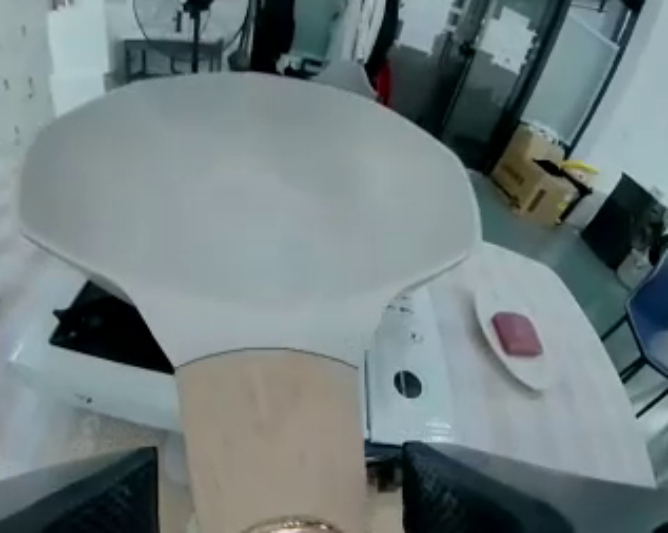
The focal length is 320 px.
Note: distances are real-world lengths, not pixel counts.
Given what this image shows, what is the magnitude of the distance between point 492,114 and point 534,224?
130.7 cm

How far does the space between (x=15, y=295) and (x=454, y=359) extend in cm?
54.6

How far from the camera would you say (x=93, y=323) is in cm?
19.8

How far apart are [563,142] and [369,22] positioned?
285.5 cm

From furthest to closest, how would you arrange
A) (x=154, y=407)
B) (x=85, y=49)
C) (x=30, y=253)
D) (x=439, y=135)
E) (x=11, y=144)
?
1. (x=439, y=135)
2. (x=11, y=144)
3. (x=85, y=49)
4. (x=30, y=253)
5. (x=154, y=407)

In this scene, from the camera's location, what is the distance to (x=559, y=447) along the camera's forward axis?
0.330m

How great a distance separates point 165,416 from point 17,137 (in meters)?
3.672

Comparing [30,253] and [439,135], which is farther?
[439,135]

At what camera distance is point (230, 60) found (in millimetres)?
2302

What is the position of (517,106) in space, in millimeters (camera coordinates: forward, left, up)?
(3174, -2023, 1749)

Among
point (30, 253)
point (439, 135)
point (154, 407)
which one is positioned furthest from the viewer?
point (439, 135)

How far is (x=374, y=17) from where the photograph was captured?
82.64 inches

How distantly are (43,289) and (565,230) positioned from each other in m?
4.087

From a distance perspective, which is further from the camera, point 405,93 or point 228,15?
point 405,93

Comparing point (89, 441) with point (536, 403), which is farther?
point (536, 403)

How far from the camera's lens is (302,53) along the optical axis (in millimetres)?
2667

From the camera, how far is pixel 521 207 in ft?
9.550

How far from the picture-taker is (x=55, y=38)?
1.604 metres

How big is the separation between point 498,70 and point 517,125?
613 millimetres

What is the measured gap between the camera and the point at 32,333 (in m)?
0.175

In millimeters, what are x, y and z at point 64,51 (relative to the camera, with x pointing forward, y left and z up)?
(1687, 1970, 1737)

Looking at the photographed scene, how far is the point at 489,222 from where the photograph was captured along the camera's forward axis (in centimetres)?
263.5

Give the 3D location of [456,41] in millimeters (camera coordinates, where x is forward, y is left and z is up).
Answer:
(2786, -1245, 2203)
